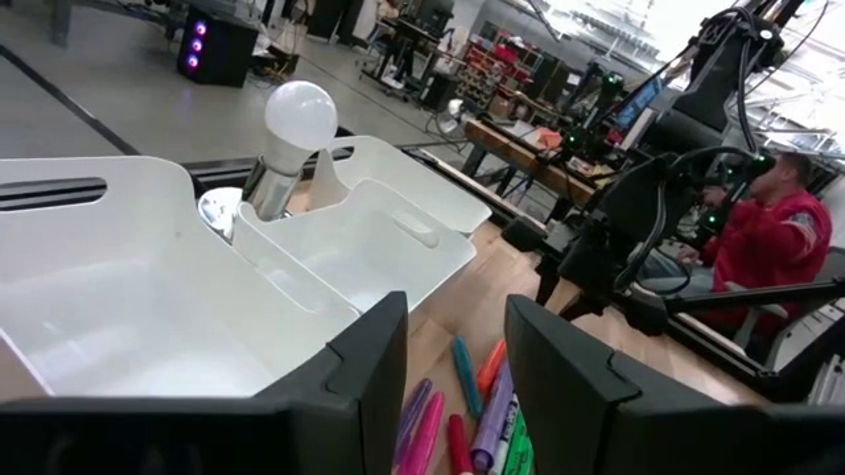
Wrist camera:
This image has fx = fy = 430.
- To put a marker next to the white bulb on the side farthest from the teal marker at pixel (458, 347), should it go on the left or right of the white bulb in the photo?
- Left.
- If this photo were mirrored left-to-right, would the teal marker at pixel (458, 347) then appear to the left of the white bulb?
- Yes.
